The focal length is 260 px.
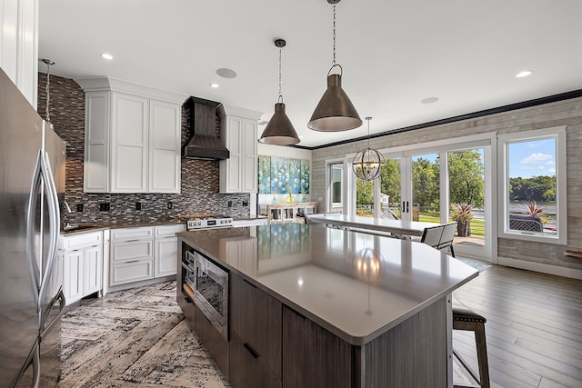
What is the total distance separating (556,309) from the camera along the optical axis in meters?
2.76

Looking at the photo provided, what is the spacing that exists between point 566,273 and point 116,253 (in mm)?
6326

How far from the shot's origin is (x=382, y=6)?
210 centimetres

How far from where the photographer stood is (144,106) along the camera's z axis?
12.3 feet

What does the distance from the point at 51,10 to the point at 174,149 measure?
2044 mm

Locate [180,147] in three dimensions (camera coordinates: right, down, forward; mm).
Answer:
(-1741, -731, 4094)

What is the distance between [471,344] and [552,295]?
6.32 ft

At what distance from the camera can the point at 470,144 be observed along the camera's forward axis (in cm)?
486

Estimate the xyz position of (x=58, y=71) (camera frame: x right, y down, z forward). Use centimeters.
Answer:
(-289, -153, 323)

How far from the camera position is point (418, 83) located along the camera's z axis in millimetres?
3545

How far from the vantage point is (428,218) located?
18.2 feet

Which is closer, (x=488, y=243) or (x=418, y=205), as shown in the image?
(x=488, y=243)

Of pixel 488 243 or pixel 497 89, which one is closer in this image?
pixel 497 89

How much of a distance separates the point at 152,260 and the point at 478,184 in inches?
222

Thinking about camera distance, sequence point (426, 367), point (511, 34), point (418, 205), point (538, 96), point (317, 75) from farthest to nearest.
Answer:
point (418, 205) → point (538, 96) → point (317, 75) → point (511, 34) → point (426, 367)

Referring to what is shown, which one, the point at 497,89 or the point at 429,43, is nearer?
the point at 429,43

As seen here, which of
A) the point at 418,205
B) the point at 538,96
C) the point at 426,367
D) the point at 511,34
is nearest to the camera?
the point at 426,367

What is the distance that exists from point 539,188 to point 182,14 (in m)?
5.49

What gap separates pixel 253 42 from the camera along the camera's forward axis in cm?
260

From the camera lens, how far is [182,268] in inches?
95.6

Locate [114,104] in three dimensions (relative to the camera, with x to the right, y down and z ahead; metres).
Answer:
(-2.38, -1.21, 3.50)

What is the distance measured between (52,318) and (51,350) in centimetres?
18

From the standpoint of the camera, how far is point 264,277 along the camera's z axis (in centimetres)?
116
